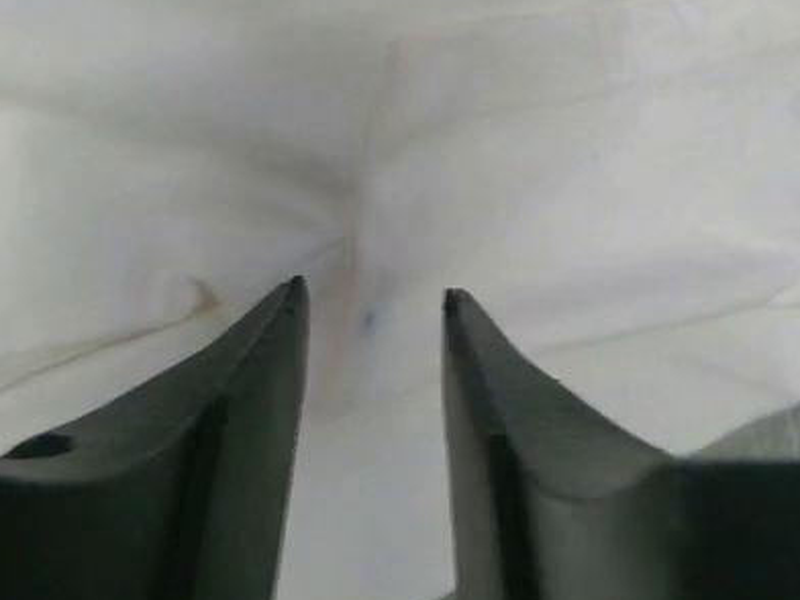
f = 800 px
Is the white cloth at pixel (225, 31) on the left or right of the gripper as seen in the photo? Looks like left.
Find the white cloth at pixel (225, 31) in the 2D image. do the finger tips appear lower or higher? The finger tips are lower in the 2D image.
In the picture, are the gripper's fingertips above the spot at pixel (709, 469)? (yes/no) Yes.
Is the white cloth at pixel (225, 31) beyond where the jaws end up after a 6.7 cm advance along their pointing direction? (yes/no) yes
